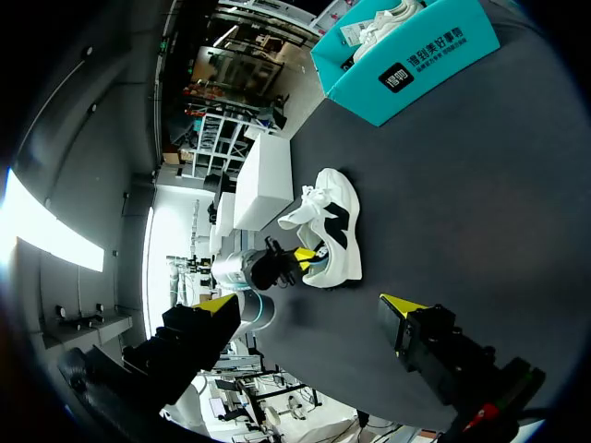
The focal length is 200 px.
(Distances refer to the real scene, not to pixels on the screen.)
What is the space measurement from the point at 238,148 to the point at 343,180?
4.410 m

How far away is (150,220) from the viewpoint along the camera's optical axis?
12.077 ft

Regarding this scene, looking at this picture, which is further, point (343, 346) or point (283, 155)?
point (283, 155)

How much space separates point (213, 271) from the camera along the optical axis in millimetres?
568

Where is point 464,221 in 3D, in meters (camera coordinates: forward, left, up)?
(0.229, -0.240, 0.008)

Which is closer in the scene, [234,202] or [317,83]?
[234,202]

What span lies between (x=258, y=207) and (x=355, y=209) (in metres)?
0.420

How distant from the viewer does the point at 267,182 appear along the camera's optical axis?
25.99 inches

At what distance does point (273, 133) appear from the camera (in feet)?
11.182

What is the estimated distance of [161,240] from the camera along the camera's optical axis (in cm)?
371.8

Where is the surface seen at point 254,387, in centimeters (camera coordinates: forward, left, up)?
(335.4, 132.3, -386.4)

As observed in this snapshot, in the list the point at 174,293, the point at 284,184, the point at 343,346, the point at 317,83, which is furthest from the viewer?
the point at 317,83

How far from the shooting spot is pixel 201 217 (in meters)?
4.257

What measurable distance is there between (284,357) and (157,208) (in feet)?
16.501

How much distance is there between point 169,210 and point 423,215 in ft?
17.303

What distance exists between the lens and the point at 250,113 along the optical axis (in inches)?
117.30

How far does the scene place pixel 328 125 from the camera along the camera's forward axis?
565 millimetres

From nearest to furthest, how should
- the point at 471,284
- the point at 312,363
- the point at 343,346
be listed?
the point at 471,284 → the point at 343,346 → the point at 312,363

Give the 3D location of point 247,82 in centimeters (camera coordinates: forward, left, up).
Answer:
(402.2, 170.0, 395.0)

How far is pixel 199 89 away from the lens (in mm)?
2311

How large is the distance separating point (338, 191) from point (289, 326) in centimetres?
51.8

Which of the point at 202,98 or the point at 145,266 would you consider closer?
the point at 202,98

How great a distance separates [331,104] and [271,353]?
108.2 centimetres
